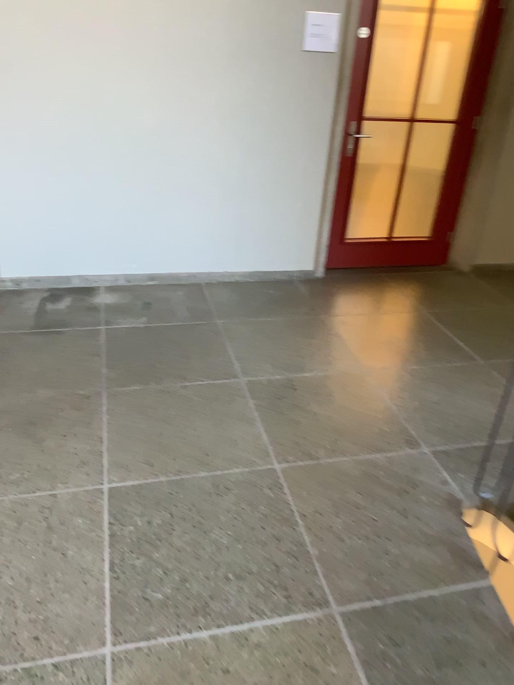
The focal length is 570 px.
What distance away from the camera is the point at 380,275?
4359 millimetres

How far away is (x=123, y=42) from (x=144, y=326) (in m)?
1.63

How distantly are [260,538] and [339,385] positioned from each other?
112cm

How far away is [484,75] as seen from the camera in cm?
401

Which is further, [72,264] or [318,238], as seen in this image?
[318,238]

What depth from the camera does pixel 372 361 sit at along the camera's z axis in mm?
3186

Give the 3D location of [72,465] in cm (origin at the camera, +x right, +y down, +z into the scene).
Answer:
(-73, 52, 227)

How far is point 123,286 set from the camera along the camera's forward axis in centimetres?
384

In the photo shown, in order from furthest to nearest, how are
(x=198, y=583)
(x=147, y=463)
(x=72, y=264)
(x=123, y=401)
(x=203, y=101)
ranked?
1. (x=72, y=264)
2. (x=203, y=101)
3. (x=123, y=401)
4. (x=147, y=463)
5. (x=198, y=583)

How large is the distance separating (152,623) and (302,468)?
882mm

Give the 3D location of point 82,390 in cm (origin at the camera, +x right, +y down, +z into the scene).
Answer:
(-83, 27, 274)

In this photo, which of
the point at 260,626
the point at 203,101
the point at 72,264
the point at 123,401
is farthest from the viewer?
the point at 72,264

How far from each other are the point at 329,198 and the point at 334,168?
0.20m

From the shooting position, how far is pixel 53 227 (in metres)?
3.65

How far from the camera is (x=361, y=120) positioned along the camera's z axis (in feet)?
12.9

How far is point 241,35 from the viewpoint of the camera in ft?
11.1

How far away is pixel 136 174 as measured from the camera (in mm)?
3605

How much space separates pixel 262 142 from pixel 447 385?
1929mm

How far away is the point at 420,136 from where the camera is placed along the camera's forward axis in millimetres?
4070

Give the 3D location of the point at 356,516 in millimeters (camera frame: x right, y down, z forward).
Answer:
(375, 680, 2131)

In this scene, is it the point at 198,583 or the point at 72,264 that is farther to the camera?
the point at 72,264

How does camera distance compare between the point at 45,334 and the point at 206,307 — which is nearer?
the point at 45,334

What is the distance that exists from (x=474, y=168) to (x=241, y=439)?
2926 millimetres
